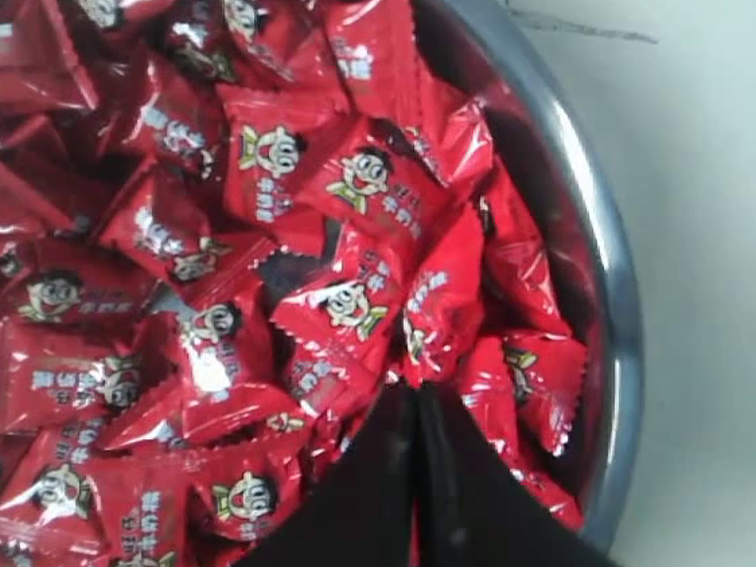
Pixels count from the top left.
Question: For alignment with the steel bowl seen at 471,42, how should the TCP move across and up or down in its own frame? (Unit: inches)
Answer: right by 0.5 in and up by 2.5 in

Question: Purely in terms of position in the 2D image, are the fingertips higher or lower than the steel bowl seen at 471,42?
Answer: lower

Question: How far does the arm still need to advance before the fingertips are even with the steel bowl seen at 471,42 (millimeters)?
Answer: approx. 41 mm

